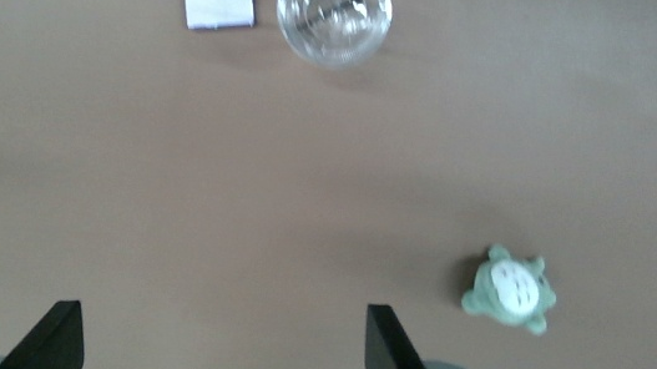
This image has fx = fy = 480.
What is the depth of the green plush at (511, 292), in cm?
57.5
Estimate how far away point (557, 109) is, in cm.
57.9
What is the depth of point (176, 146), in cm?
58.1
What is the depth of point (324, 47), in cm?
42.4
